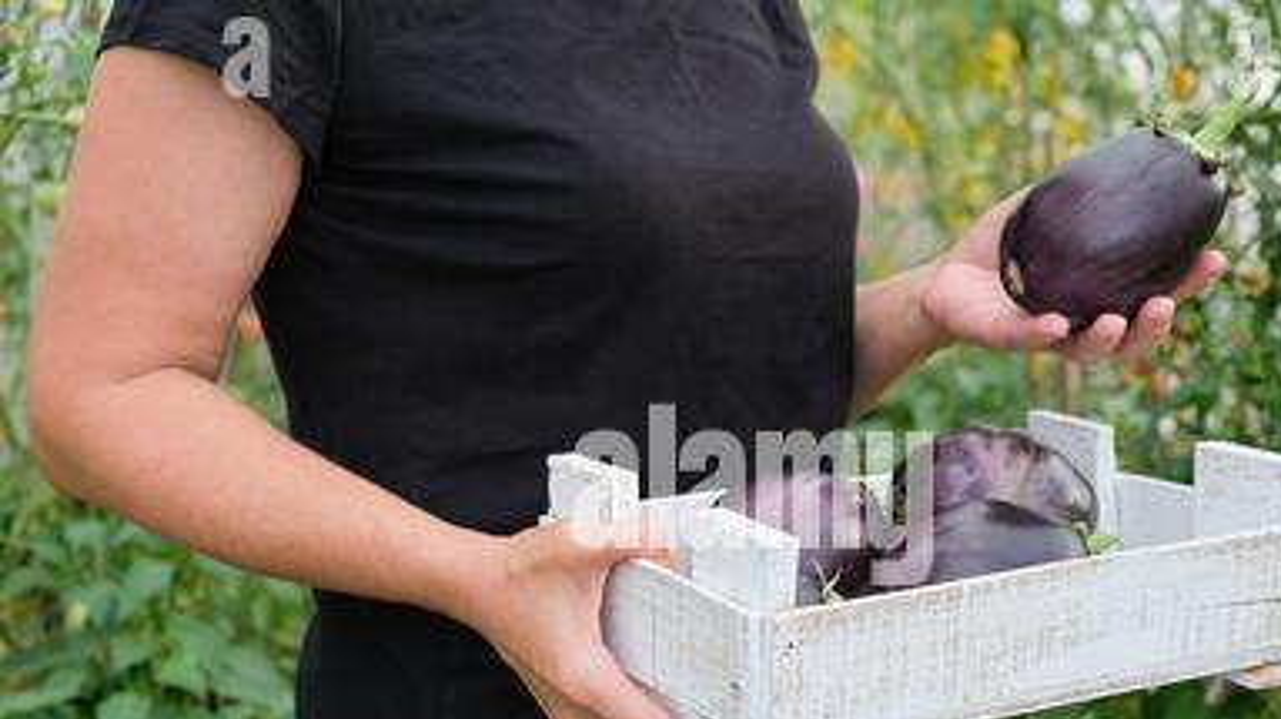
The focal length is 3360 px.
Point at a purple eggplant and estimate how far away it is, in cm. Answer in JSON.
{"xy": [1118, 222], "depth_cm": 186.0}
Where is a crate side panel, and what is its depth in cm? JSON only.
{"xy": [1031, 637], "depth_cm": 172.2}
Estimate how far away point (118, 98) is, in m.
1.762
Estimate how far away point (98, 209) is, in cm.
176.7
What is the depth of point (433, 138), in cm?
182.7
